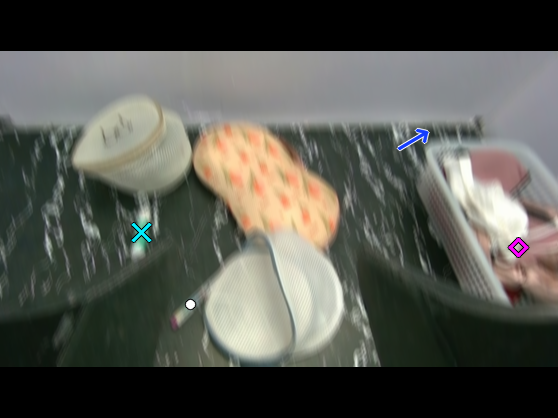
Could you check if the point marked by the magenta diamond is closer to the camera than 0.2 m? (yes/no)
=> no
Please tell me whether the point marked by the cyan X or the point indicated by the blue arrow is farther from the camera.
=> the point indicated by the blue arrow
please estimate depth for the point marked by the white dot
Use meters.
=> 0.437 m
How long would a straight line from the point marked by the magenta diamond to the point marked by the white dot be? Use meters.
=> 0.535 m
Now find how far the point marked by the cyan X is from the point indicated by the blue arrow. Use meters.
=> 0.712 m
